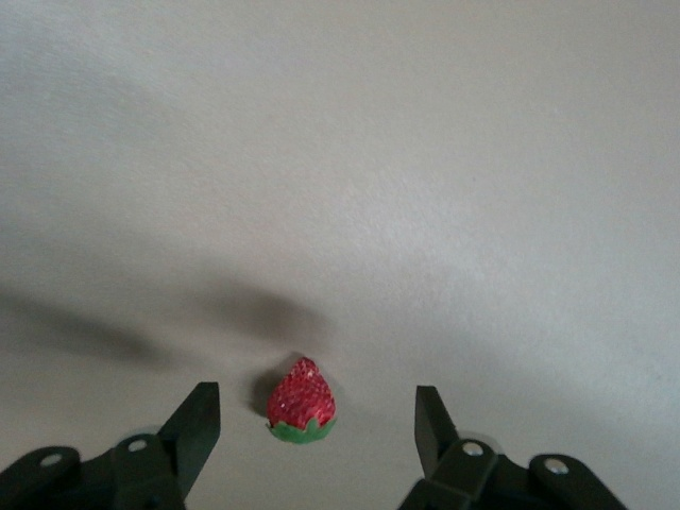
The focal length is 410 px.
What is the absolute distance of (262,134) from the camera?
173 millimetres

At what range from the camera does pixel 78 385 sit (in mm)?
174

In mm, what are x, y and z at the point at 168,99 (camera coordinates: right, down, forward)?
(-69, -63, 162)

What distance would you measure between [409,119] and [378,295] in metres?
0.08

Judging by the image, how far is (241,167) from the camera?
0.570 ft

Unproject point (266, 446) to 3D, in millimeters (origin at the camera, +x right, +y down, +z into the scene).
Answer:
(-38, 92, 201)

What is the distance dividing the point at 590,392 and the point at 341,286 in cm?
17.4

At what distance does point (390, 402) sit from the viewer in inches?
8.41

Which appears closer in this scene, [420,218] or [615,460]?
[420,218]

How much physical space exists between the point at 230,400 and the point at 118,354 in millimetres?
53

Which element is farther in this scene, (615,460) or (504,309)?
(615,460)

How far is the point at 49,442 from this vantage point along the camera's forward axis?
17.6cm

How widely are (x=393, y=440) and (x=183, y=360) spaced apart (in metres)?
0.12

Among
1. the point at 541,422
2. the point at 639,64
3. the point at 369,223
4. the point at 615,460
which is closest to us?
the point at 369,223

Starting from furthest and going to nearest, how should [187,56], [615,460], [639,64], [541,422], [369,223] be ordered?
[615,460], [541,422], [639,64], [369,223], [187,56]

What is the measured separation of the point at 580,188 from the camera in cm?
21.8

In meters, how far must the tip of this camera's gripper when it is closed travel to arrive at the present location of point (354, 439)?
0.06

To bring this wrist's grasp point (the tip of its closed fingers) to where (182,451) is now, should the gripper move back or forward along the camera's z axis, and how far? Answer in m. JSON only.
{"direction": "back", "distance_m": 0.044}

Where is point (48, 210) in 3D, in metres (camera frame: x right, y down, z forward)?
(-0.115, -0.019, 0.159)

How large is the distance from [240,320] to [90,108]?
10.3cm

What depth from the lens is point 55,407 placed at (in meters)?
0.17

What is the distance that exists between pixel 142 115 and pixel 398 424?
0.19 m

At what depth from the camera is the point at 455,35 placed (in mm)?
185

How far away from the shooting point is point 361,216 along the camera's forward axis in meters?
0.19

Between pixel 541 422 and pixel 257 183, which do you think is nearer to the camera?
pixel 257 183

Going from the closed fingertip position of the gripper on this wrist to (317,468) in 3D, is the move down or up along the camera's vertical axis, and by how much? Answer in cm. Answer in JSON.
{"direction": "down", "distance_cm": 4.5}

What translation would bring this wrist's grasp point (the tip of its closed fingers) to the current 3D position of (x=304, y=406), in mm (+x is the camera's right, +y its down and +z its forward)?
(-7, 3, 17)
